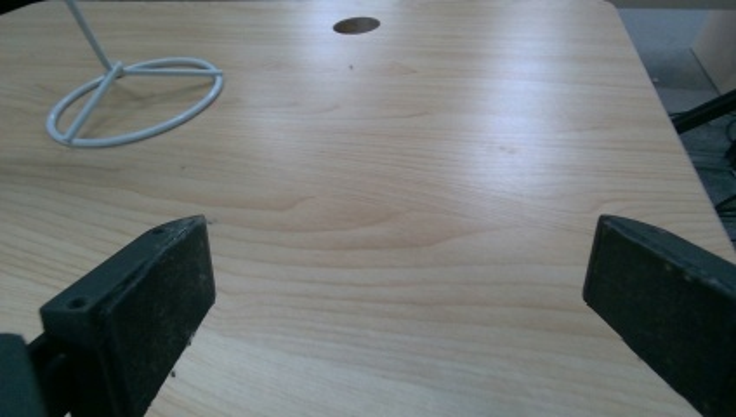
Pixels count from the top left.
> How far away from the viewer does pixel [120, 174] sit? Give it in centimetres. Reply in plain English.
The range from the camera to pixel [120, 174] is 24.0 cm.
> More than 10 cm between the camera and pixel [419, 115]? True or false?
True.
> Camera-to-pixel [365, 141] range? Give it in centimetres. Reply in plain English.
Relative to the camera, pixel [365, 141] sits at a depth of 24.2 cm.
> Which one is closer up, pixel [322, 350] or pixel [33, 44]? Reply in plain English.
Of pixel [322, 350] and pixel [33, 44], nearest the camera position is pixel [322, 350].
